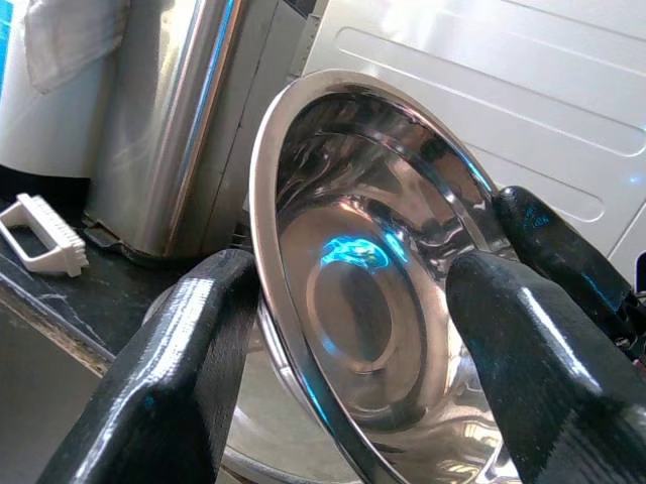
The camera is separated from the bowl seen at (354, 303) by 6.3 inches.
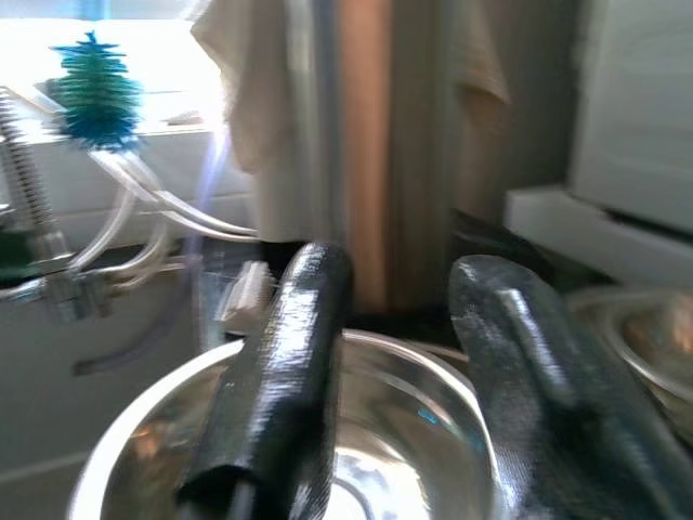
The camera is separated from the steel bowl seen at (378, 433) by 7.9 inches.
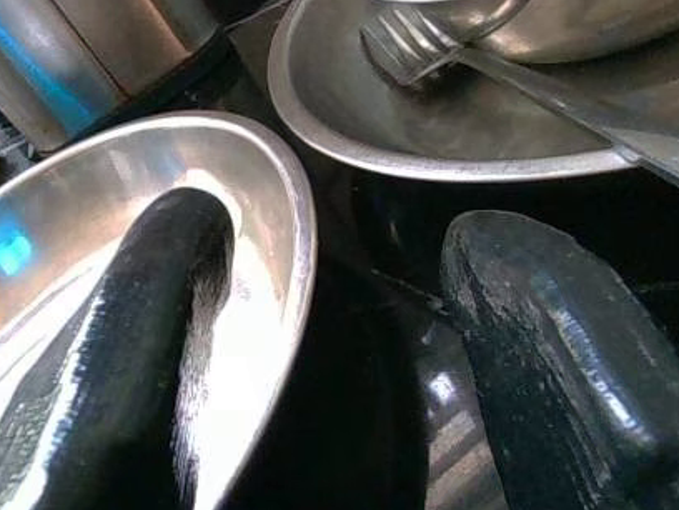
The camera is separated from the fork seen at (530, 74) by 6.0 inches.
